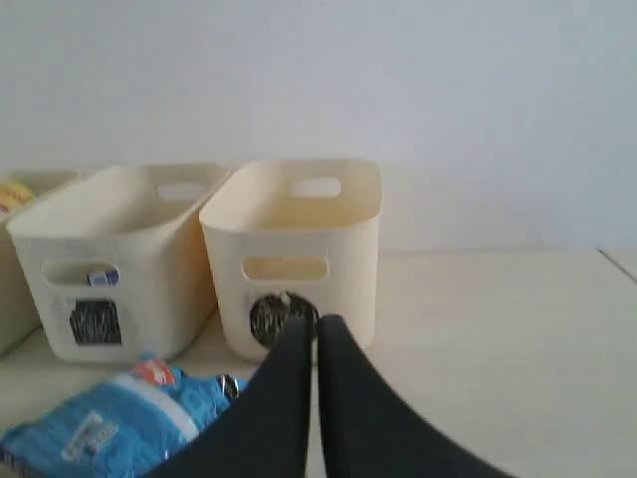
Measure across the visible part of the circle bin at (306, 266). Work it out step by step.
Real span ≈ 15.7 cm
Opposite edges: (211, 266), (377, 249)
Apparent span = √((377 − 211)² + (266 − 249)²) = 167 px
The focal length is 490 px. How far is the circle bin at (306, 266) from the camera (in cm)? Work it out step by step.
Distance from the camera = focal length × real span / apparent span = 490 × 15.7 / 167 = 46.1 cm
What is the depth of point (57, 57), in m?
0.618
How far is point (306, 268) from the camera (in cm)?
50.0
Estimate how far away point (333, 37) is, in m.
0.592
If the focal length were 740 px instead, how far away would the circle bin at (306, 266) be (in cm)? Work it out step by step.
Distance from the camera = focal length × real span / apparent span = 740 × 15.7 / 167 = 69.6 cm
